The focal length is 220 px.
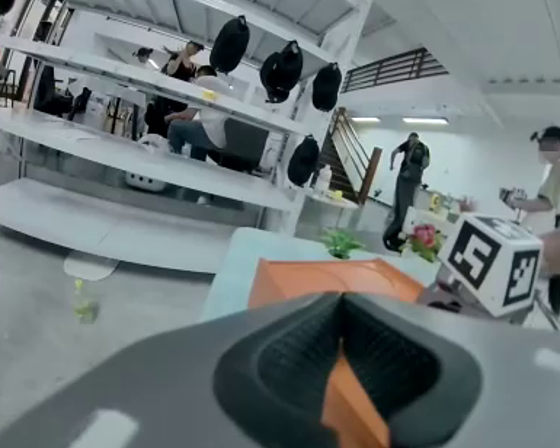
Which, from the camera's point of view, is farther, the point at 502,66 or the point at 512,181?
the point at 512,181

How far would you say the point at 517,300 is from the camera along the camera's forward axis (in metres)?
0.121

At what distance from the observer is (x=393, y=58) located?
3760mm

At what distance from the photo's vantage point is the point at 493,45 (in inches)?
46.90

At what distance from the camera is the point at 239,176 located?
4.808ft

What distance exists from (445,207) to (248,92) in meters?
6.154

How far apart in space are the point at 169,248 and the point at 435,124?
17.047 feet

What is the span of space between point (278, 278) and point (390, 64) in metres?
5.770

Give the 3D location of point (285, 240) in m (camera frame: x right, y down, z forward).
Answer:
(0.014, 0.043, 0.565)

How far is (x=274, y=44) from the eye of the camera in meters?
0.984

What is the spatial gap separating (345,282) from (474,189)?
14.594 ft

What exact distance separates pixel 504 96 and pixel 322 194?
127.33 inches

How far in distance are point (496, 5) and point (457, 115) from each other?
3.067 metres

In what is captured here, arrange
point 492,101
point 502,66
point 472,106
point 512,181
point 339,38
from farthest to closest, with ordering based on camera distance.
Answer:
point 472,106 → point 512,181 → point 492,101 → point 502,66 → point 339,38

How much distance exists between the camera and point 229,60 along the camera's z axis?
80.9 cm

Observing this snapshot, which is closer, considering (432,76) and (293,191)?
(293,191)

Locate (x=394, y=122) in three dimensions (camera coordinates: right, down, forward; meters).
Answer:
(2.883, -2.566, 4.677)

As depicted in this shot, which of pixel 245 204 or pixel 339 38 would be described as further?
pixel 245 204

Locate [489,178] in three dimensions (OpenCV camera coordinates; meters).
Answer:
(3.705, -0.684, 2.746)

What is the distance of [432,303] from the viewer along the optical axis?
22.0cm

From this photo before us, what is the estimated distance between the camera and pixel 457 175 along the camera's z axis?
3.324m

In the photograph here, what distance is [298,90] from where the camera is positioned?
1.487 m

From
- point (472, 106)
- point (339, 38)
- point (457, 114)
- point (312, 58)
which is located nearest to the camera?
point (312, 58)
